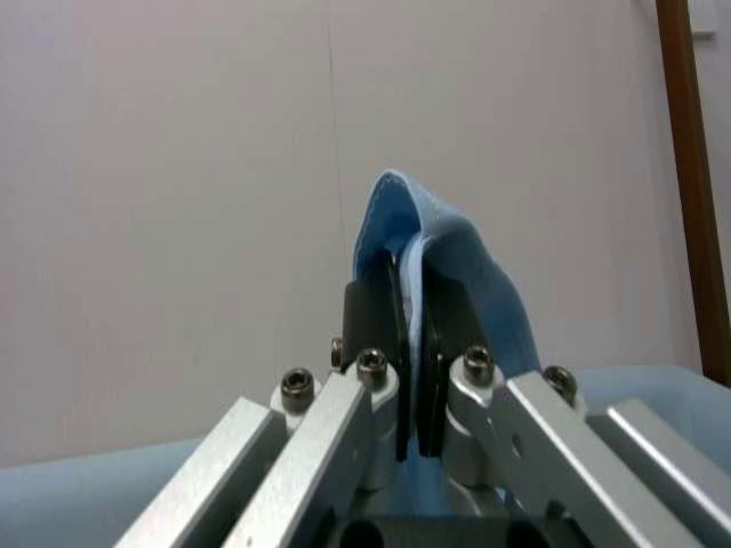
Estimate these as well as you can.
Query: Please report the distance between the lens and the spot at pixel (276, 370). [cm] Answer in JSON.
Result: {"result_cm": 67.8}
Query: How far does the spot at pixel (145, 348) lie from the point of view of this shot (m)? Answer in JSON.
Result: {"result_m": 0.643}
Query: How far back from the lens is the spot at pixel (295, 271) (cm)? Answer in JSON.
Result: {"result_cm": 69.7}
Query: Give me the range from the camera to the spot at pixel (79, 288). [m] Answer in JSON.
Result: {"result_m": 0.632}
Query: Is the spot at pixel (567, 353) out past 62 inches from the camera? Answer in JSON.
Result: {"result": false}
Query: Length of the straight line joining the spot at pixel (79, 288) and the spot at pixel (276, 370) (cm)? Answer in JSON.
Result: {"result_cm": 35.3}
